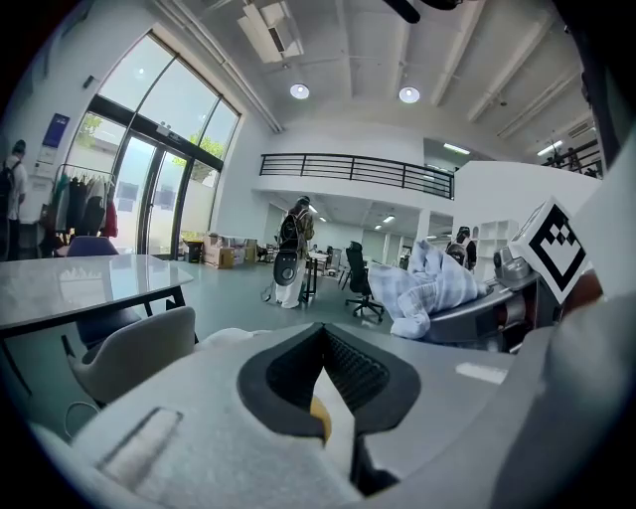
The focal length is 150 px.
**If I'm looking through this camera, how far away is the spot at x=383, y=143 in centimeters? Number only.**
362

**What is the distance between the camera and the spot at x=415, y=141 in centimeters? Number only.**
340

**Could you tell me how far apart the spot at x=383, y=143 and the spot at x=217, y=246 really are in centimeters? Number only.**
516

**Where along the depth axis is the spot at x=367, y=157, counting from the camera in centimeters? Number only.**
368

